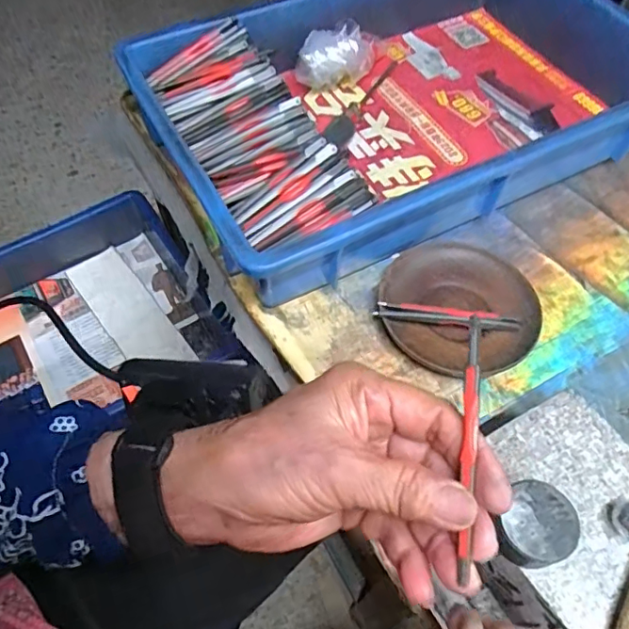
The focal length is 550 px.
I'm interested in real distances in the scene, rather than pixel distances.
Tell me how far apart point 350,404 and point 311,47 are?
419mm

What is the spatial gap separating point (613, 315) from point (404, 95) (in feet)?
0.94

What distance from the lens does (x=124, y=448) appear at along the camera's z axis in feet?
0.74

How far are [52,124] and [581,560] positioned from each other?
1374mm

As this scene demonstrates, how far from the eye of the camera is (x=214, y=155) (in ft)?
1.47

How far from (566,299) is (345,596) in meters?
0.58

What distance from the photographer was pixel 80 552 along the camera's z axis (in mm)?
239

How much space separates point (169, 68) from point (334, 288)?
25.2cm

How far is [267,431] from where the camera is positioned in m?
0.21

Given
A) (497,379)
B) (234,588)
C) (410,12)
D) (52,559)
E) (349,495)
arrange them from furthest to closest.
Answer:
(410,12) > (234,588) > (497,379) > (52,559) > (349,495)

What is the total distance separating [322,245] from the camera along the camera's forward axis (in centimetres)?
35.9

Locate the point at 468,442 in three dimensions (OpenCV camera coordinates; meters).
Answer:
(0.059, 0.050, 0.212)

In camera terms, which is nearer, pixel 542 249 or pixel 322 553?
pixel 542 249

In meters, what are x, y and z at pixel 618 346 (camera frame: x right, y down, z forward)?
(0.220, 0.024, 0.404)

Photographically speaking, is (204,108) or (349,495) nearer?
(349,495)

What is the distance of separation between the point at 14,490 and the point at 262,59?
1.252 ft

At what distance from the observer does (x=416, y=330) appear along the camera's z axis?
1.305 ft

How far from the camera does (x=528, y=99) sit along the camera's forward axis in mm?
546

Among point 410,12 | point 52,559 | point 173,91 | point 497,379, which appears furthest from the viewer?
point 410,12

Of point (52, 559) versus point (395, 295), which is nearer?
point (52, 559)

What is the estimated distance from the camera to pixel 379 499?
0.20m

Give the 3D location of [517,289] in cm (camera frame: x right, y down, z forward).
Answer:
(15.4, -1.8, 42.1)

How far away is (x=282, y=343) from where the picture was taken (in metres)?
0.40
